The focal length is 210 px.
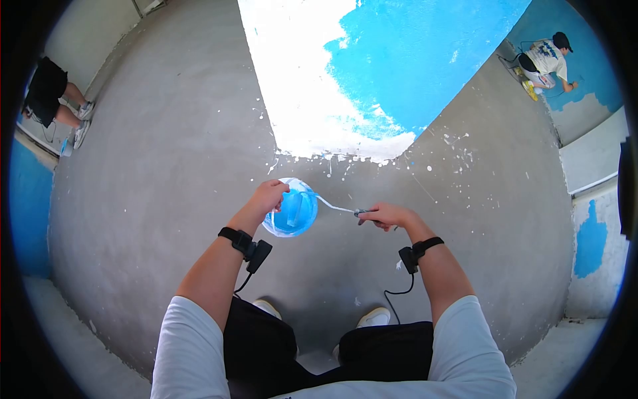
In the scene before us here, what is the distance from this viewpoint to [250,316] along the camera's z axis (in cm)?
40.8

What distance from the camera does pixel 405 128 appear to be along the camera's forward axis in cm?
57.2

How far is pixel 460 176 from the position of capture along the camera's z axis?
80.3cm

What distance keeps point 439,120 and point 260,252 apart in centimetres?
100.9

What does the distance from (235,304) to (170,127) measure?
863 mm

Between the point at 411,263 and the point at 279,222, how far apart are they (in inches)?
15.81

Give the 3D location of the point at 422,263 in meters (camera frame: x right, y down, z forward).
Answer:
(0.220, 0.161, 0.388)

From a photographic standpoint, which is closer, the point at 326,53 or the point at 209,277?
the point at 209,277

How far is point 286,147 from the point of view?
0.75 m

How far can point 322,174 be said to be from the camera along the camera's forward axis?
770 millimetres

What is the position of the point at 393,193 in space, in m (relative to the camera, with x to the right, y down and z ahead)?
(0.279, 0.014, 0.765)

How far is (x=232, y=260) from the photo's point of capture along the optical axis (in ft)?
1.00

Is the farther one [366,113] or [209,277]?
[366,113]

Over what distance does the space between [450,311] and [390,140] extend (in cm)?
55.4

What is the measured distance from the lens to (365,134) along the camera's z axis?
0.63 metres

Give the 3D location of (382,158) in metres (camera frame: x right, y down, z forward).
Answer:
(0.237, -0.120, 0.774)

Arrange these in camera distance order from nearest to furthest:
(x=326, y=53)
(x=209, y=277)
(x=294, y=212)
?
(x=209, y=277) → (x=326, y=53) → (x=294, y=212)

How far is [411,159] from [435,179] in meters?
0.14

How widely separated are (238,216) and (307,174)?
1.423ft

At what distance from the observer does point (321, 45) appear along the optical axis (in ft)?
1.05

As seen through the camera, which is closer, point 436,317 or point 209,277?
point 209,277

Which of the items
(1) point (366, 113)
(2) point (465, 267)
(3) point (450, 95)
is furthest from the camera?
(2) point (465, 267)

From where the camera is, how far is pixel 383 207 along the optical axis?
1.723 feet
